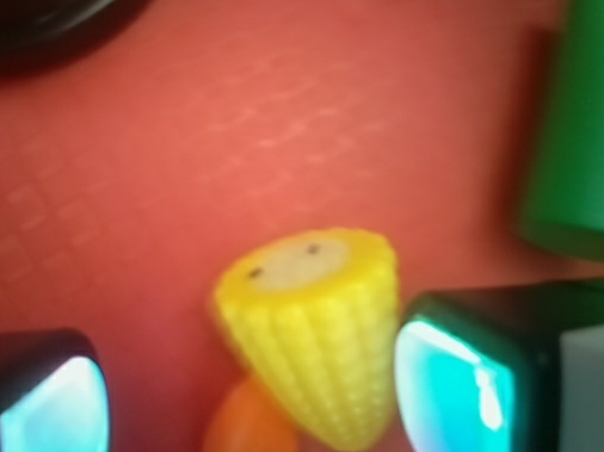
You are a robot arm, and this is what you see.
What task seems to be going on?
The gripper seems to be reaching to pick up a toy vegetable.

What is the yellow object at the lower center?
A toy piece of corn

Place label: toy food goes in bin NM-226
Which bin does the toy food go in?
The toy food goes in bin NM-226.

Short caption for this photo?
Toy corn on a red surface

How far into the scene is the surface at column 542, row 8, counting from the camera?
111 millimeters

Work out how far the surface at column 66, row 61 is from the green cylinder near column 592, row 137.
114 millimeters

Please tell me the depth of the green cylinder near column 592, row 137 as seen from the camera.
82 millimeters

